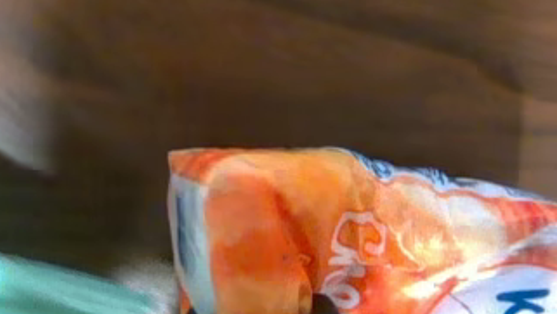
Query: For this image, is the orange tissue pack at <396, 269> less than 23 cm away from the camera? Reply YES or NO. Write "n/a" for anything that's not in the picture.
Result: YES
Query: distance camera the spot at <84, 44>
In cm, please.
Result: 9.4 cm
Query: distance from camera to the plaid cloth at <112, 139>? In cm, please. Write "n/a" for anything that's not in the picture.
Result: n/a
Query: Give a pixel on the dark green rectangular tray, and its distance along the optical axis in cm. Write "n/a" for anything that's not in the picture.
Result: n/a
